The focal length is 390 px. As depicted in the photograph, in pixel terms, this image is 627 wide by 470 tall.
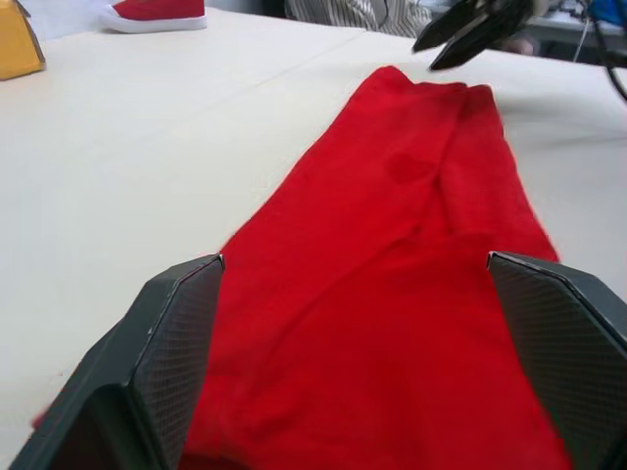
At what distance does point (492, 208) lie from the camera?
256 millimetres

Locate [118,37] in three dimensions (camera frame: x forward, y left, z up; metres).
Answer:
(0.620, 0.319, 0.320)

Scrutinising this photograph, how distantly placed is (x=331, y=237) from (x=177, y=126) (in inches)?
8.70

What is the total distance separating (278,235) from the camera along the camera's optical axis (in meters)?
0.22

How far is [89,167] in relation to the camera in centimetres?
28.8

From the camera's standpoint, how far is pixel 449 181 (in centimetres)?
25.5

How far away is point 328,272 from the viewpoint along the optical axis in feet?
0.62

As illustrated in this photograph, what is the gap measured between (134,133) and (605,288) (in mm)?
357

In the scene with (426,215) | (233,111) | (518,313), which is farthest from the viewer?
(233,111)

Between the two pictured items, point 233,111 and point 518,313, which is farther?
point 233,111

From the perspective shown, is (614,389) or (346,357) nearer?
(614,389)

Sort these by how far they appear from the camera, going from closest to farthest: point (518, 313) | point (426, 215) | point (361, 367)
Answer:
1. point (518, 313)
2. point (361, 367)
3. point (426, 215)

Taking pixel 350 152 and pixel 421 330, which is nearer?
pixel 421 330

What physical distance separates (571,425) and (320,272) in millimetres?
129

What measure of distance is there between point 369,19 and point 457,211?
0.81m

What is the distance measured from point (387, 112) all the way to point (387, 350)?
254mm

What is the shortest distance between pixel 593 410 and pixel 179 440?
0.234 ft

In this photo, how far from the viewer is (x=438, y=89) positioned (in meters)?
0.40

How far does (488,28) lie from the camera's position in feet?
1.18

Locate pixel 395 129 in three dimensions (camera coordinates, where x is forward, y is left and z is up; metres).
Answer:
(0.323, -0.068, 0.088)

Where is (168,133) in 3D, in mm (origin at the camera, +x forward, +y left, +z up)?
(342, 130, 90)

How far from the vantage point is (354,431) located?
132mm

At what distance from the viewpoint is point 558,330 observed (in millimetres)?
73
